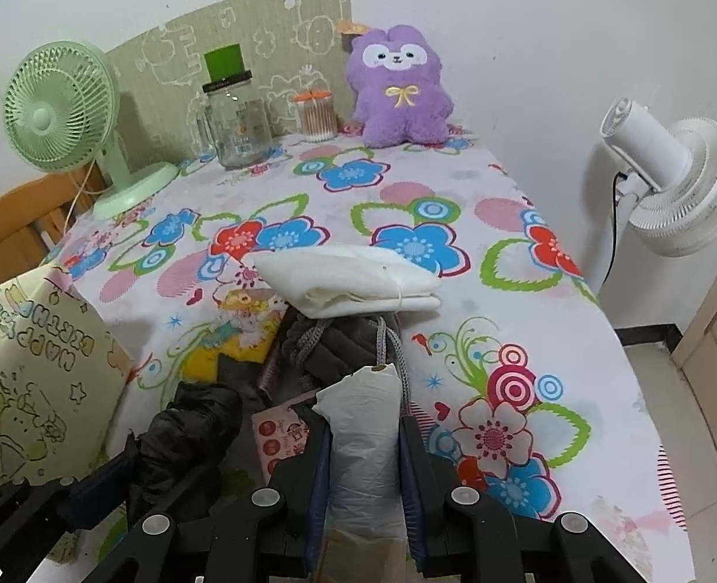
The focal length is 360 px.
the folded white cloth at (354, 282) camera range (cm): 17.7
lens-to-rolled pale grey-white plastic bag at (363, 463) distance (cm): 9.9
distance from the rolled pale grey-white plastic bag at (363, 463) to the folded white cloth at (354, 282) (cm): 9.6
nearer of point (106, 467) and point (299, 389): point (106, 467)
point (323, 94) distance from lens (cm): 47.0
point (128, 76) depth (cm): 48.6
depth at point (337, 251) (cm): 21.3
